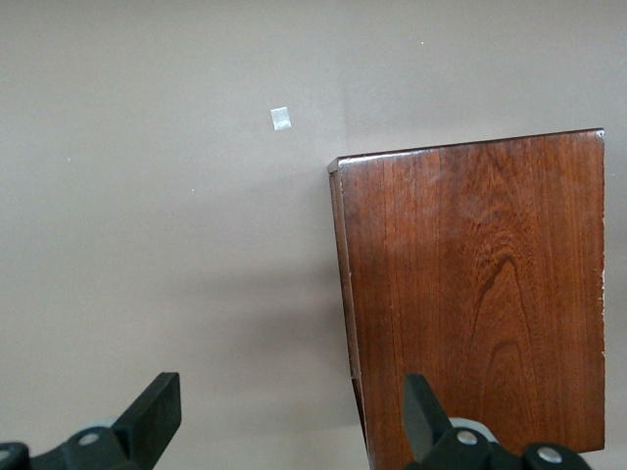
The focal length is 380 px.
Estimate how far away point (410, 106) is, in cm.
55.3
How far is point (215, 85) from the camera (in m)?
0.540
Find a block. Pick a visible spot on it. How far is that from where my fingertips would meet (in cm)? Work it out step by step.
Where the fingertips would meet: at (292, 382), depth ≈ 16.4 cm
Block: at (471, 242), depth ≈ 36.8 cm
Ahead = object depth - fingertip depth = 36.8 - 16.4 = 20.4 cm
Right of the fingertips ≈ 16.1 cm
Down from the fingertips ≈ -5.9 cm
Straight-line distance = sqrt(ahead^2 + right^2 + down^2) = sqrt(20.4^2 + 16.1^2 + (-5.9)^2) = 26.6 cm
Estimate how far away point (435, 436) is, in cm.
11.1
